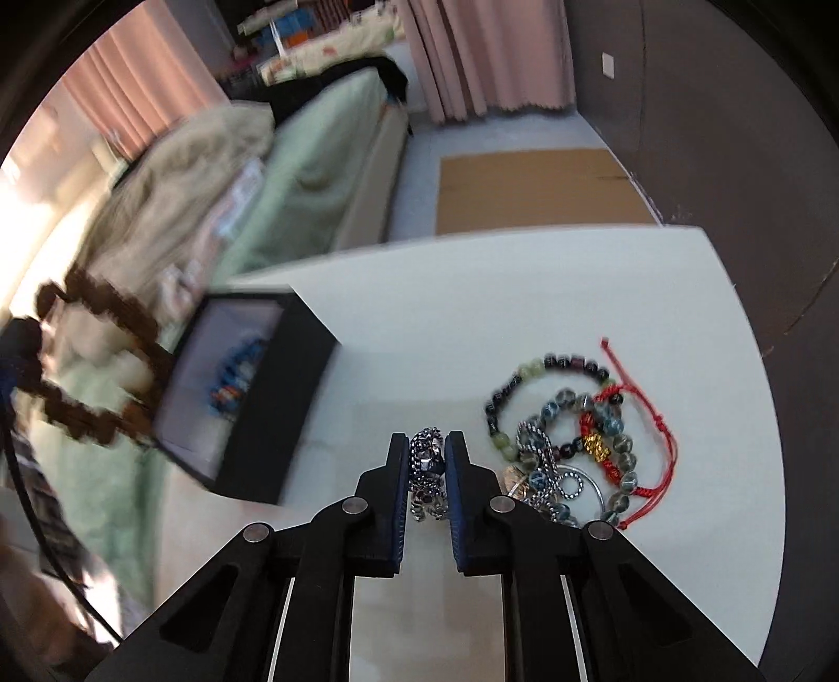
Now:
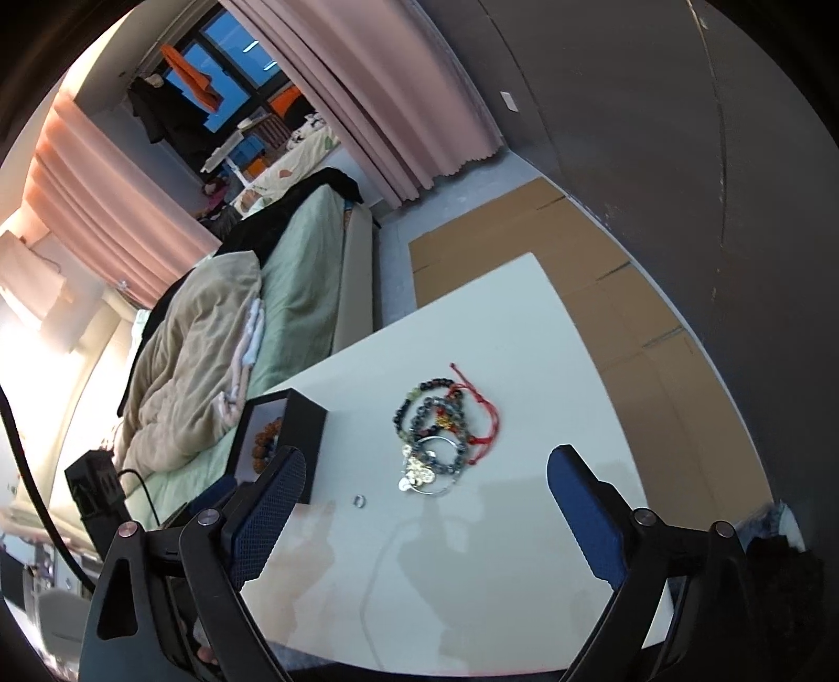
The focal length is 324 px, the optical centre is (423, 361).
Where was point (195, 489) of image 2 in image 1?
[116, 397]
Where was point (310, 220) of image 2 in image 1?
[348, 95]
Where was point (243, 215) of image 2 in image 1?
[267, 83]
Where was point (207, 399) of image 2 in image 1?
[154, 274]
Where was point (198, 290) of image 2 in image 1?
[187, 135]
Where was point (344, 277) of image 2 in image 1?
[367, 168]
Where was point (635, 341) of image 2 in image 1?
hidden
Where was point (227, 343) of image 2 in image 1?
[202, 205]
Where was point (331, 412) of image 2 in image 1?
[344, 348]
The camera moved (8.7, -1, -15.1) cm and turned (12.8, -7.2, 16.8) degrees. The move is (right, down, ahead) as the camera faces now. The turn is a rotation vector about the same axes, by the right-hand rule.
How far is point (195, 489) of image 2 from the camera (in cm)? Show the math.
Match in image 1: (116, 397)
Lens distortion: too large to triangulate
Estimated depth ≈ 45.8 cm
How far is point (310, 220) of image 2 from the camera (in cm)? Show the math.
Match in image 1: (348, 95)
Lens distortion: too large to triangulate
Estimated depth ≈ 94.8 cm
